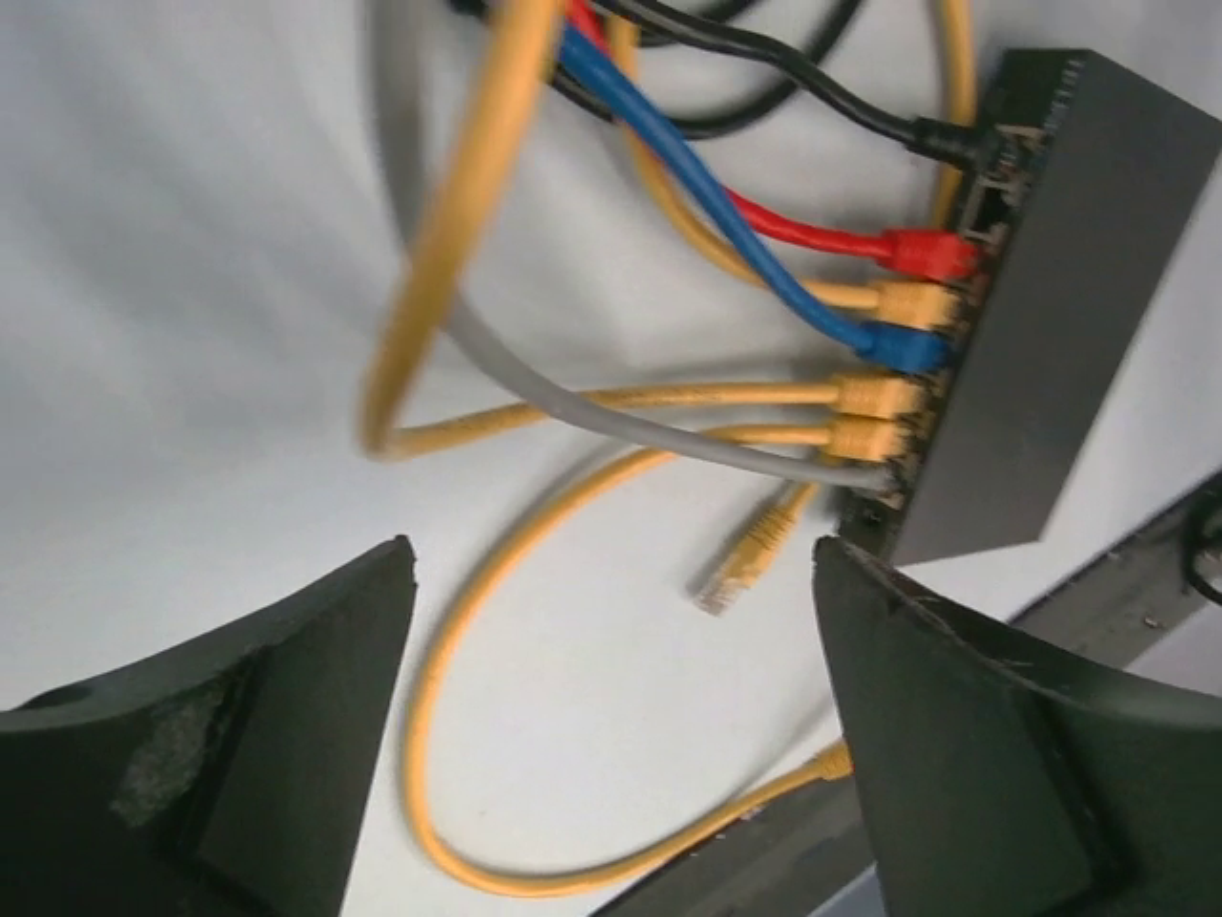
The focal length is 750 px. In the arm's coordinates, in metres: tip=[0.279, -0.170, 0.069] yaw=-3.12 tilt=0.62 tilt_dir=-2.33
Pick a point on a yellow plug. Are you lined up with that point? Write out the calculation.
Yellow plug: pixel (909, 304)
Spot straight below the gripper: (511, 447)
Error right in the picture ~ 0.111 m
Error up in the picture ~ 0.029 m
Picture right, in the arm's axes = (cos(yaw), sin(yaw)) = (cos(-3.12), sin(-3.12)) = (-1.000, -0.022)
Picture up, in the arm's axes = (-sin(yaw), cos(yaw)) = (0.022, -1.000)
Move = error right * picture right + error up * picture up = 0.111 * (-1.000, -0.022) + 0.029 * (0.022, -1.000) = (-0.110, -0.031) m
New position = tip + move = (0.279, -0.170) + (-0.110, -0.031) = (0.169, -0.201) m
Distance to move = sqrt((-0.110)**2 + (-0.031)**2) = 0.114 m
Lined up (within 0.02 m)? 0.114 >= 0.02, so no
